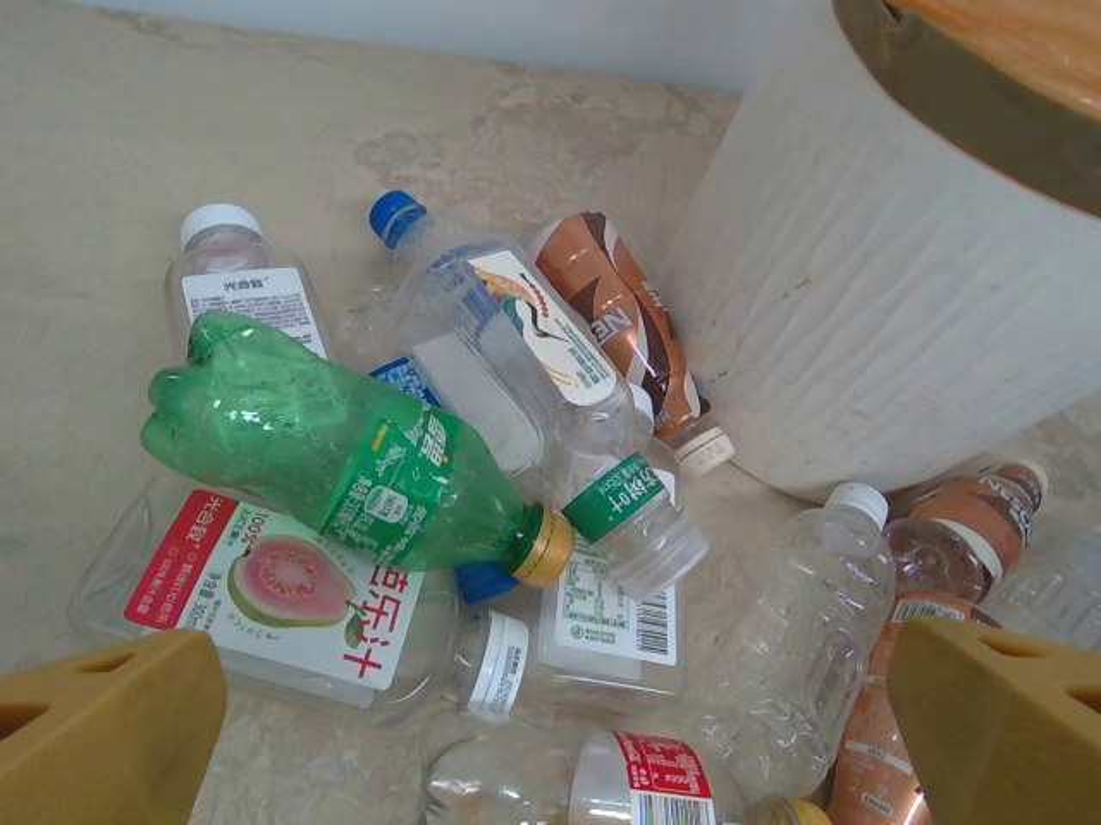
Locate a green bottle with one point.
Answer: (343, 456)
Point to the guava label, then give the depth in cm.
Answer: (260, 593), 23.5cm
